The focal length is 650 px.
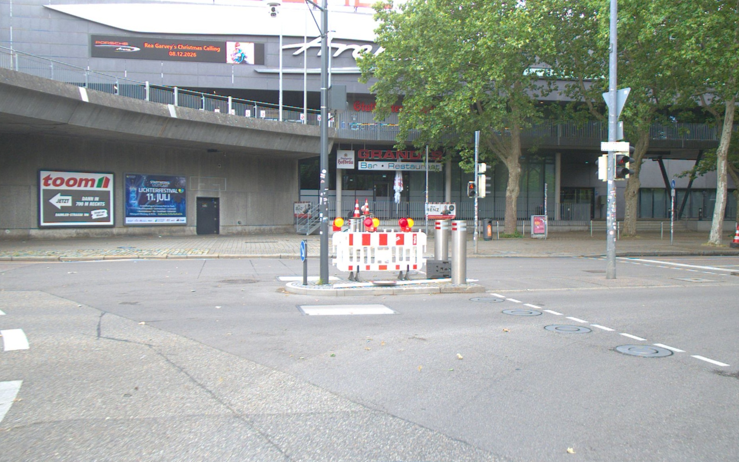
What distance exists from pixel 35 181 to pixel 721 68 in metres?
33.1

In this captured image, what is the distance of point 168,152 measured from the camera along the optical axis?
36.6 m

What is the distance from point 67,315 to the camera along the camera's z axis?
1011 centimetres

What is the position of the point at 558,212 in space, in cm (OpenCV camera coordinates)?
(1327, -125, 4545)

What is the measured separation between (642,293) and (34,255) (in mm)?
20719

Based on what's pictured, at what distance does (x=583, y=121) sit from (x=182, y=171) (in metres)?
25.6

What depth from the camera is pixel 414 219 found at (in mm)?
40519

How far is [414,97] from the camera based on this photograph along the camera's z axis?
36.1 m

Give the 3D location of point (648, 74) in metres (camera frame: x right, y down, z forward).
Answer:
(12.10, -6.45, 28.01)

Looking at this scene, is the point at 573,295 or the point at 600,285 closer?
the point at 573,295

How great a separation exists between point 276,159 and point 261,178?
1.81m

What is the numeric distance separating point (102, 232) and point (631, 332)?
1199 inches

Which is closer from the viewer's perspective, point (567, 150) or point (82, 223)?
point (82, 223)

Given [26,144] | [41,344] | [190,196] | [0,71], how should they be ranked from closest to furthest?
[41,344], [0,71], [26,144], [190,196]

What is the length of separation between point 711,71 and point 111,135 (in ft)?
87.1

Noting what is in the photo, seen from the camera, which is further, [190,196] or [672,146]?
[672,146]

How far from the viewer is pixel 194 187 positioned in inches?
1486

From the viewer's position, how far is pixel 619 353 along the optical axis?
7.87 metres

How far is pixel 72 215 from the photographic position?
32.7 metres

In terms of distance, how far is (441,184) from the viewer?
149ft

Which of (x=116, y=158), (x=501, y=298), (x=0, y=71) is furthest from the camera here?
(x=116, y=158)

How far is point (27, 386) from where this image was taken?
19.2 feet

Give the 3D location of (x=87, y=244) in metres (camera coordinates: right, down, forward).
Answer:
(-12.81, 0.57, 29.46)
